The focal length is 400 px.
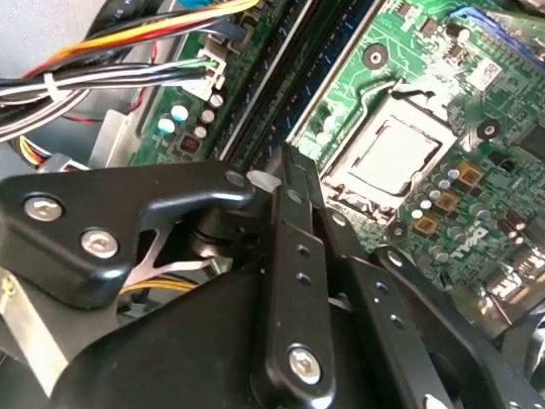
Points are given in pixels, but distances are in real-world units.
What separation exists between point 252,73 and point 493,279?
0.207 metres

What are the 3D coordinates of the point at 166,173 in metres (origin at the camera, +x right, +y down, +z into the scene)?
(-0.028, -0.008, 0.103)

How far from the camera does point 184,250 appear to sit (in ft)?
0.369

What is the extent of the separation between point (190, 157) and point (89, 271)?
145mm

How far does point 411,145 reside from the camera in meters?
0.207

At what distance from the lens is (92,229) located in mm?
75

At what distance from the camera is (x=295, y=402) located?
0.061m

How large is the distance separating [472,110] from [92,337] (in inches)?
7.93

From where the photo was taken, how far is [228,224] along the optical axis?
0.371ft

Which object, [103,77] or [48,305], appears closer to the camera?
[48,305]

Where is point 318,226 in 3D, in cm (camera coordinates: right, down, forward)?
(1.4, 0.7, 12.7)

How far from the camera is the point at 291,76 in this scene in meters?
0.181

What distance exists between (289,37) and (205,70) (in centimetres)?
3.6

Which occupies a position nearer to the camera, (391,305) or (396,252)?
(391,305)

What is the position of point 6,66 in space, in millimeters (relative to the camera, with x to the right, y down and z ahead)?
(-134, -70, 194)

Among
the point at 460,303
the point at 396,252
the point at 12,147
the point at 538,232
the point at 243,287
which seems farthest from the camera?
the point at 460,303

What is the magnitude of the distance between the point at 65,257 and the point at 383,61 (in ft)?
0.545

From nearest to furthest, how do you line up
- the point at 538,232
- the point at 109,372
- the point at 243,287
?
the point at 109,372 < the point at 243,287 < the point at 538,232

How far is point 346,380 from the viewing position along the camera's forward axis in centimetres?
7.6

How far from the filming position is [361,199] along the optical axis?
22.5cm

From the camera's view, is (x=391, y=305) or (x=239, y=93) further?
(x=239, y=93)

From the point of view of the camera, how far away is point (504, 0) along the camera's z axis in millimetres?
146
